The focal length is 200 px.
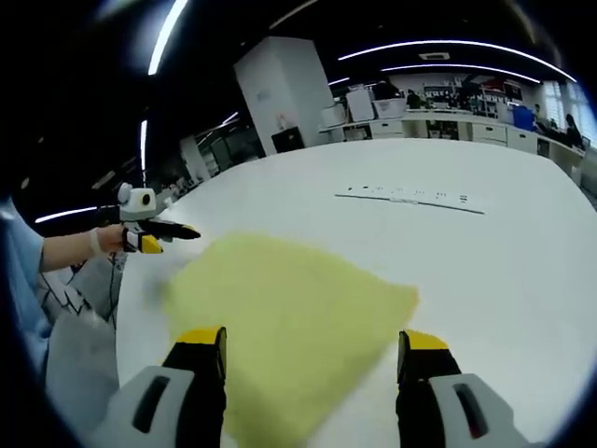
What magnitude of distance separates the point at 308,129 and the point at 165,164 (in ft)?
14.53

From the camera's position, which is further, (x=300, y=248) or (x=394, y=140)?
(x=394, y=140)

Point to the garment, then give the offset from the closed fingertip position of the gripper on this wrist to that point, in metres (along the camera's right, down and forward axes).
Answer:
[288,308], offset (-0.031, 0.014, 0.061)

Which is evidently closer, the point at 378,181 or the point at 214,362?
the point at 214,362

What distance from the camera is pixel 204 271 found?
29.7 cm

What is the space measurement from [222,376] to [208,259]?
0.955ft

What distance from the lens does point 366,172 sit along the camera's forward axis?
1.521ft

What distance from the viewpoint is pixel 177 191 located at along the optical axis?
4.61 m

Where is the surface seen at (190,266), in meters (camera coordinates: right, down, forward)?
(-0.229, 0.054, 0.333)

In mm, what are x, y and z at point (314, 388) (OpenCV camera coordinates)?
(5, 111, 116)

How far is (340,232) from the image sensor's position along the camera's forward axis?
0.29m

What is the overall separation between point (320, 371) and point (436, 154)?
24.11 inches

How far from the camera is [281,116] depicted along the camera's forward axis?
237.2 cm

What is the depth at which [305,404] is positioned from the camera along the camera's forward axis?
0.350 ft

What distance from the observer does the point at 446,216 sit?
9.34 inches

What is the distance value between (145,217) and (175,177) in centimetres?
572.0

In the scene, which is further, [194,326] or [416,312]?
[194,326]

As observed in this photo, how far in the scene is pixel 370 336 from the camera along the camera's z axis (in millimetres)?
142
